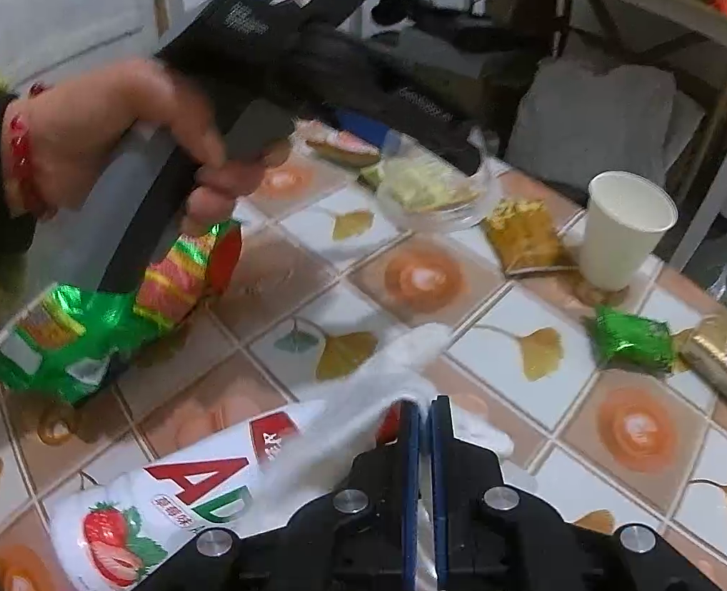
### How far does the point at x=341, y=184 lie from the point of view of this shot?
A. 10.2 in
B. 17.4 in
B

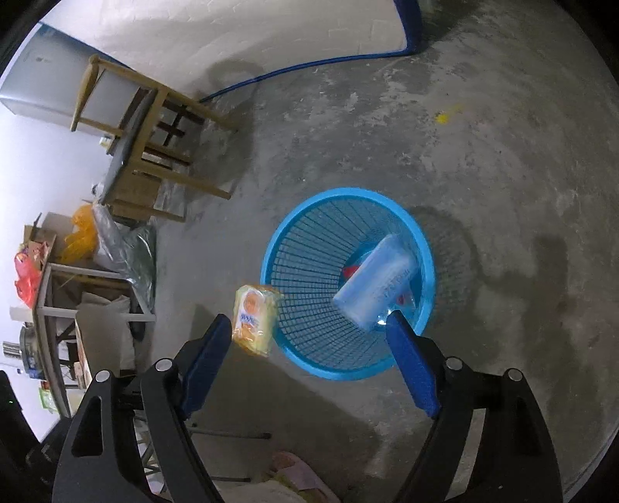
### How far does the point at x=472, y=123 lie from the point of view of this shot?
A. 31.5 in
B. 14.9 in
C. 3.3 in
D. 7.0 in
B

